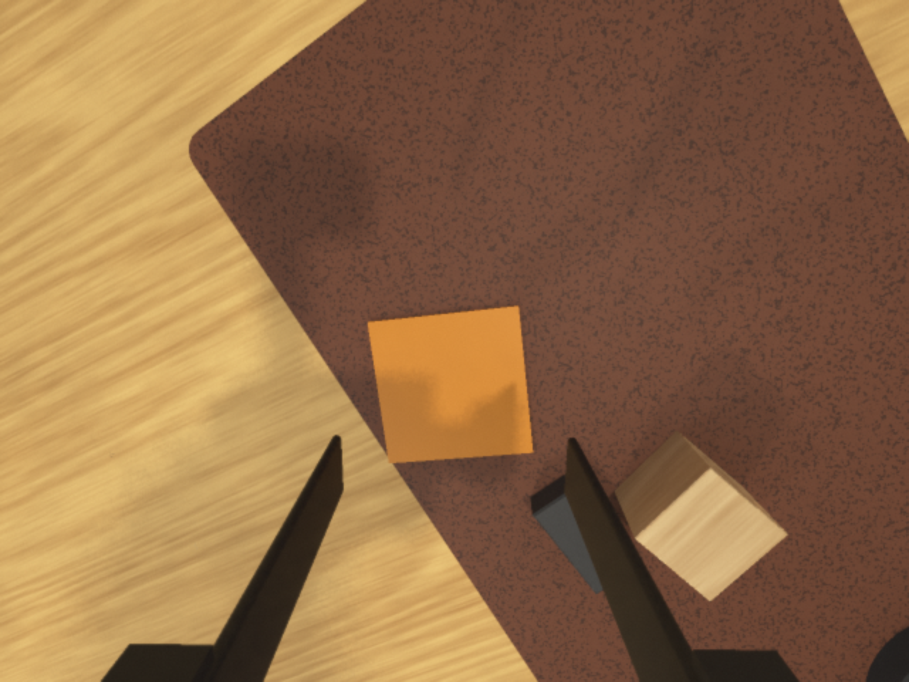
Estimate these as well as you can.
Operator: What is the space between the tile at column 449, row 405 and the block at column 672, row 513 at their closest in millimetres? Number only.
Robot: 46
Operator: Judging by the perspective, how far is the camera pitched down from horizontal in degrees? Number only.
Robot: 78
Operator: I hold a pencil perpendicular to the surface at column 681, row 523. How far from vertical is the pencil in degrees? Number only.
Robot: 0
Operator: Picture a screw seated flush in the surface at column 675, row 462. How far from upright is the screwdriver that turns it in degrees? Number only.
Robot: 90
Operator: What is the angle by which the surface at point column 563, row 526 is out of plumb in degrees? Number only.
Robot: 90
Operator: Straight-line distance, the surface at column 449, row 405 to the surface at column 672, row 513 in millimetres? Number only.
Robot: 111
